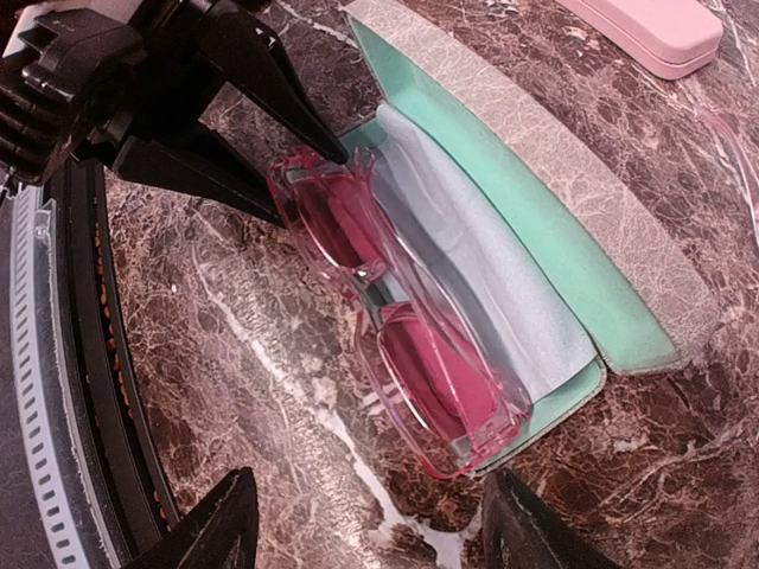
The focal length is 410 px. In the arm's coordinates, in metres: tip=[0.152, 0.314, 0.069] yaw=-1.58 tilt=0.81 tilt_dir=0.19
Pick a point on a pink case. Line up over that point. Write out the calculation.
Pink case: at (673, 36)
Spot straight below the gripper: (403, 467)
Offset right in the image ≈ 0.169 m
Offset up in the image ≈ 0.199 m
Image right, in the arm's axes = (cos(yaw), sin(yaw)) = (cos(-1.58), sin(-1.58)) = (-0.009, -1.000)
Image up, in the arm's axes = (-sin(yaw), cos(yaw)) = (1.000, -0.009)
Move = offset right × image right + offset up × image up = 0.169 × (-0.009, -1.000) + 0.199 × (1.000, -0.009) = (0.197, -0.171) m
New position = tip + move = (0.152, 0.314) + (0.197, -0.171) = (0.349, 0.143) m
Distance to move = √(0.197² + (-0.171)²) = 0.261 m
Lined up to begin with (within 0.02 m)? 0.261 ≥ 0.02, so no
